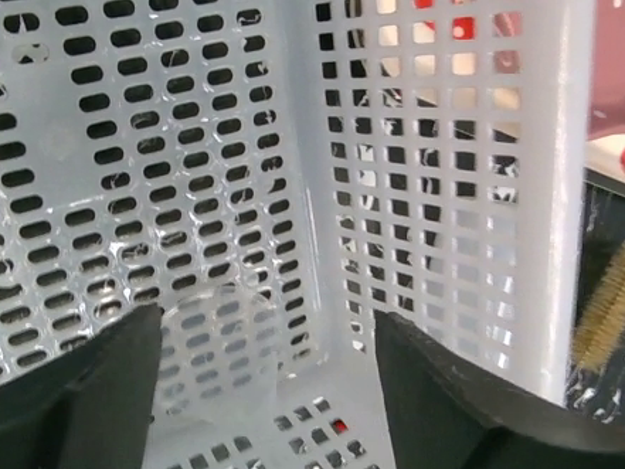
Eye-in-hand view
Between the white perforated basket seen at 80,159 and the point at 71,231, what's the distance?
roughly 1.0 inches

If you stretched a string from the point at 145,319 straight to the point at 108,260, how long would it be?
Just about 3.4 inches.

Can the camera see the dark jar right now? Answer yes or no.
no

